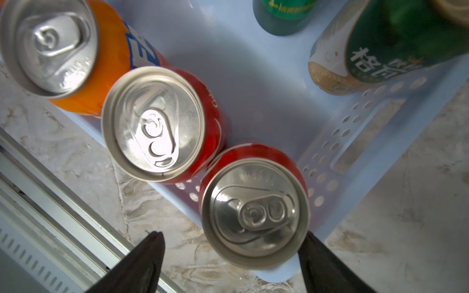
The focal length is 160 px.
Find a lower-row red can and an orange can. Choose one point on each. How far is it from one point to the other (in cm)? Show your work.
Lower-row red can: pixel (253, 198), depth ~ 8.0 cm
Orange can: pixel (75, 48), depth ~ 8.4 cm
Gap across the image ~ 11.4 cm
Depth gap = 8.4 - 8.0 = 0.4 cm
Straight-line distance = sqrt(gap across the image**2 + depth gap**2) = sqrt(11.4**2 + 0.4**2) = 11.4 cm
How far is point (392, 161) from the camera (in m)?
0.11
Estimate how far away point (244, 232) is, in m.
0.08
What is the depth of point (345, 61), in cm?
12.3
